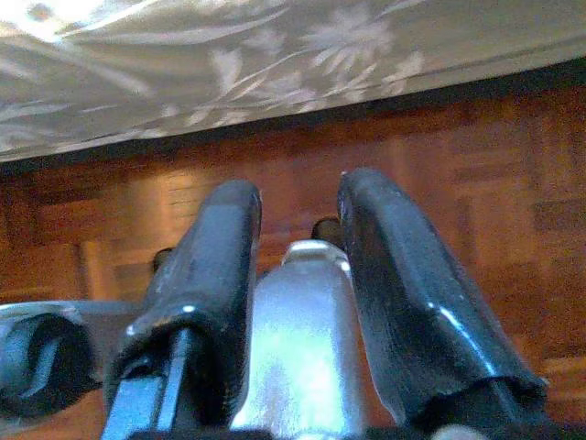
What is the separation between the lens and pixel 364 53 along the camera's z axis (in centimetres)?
39.2

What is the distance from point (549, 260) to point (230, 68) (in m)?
0.664

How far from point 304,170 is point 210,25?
39.2cm

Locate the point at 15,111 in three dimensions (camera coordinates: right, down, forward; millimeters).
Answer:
(-285, -110, 377)

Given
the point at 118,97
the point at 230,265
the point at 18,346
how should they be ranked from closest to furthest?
the point at 230,265, the point at 18,346, the point at 118,97

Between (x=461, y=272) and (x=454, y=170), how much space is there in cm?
67.9

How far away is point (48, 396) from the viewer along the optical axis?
0.277 metres

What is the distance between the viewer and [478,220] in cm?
67.5

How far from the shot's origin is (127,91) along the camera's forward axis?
1.226ft

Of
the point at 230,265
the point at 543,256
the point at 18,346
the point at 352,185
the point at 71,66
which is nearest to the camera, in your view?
the point at 230,265

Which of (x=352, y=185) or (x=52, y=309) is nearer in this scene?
(x=352, y=185)

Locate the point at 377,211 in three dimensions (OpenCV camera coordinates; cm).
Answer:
(1.7, -0.1, 7.1)

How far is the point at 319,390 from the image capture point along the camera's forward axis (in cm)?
13.0

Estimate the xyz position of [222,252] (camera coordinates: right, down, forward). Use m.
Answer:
(-0.012, 0.006, 0.062)

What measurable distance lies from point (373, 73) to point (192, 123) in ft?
0.789

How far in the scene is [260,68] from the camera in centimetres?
38.3

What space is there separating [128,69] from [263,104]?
0.171 metres

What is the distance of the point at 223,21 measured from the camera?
0.306 metres

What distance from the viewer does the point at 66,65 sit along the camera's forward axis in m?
0.319

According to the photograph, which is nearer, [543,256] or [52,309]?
[52,309]

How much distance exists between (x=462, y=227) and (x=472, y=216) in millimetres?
26

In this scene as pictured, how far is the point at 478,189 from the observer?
672 mm

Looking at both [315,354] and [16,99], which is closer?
[315,354]
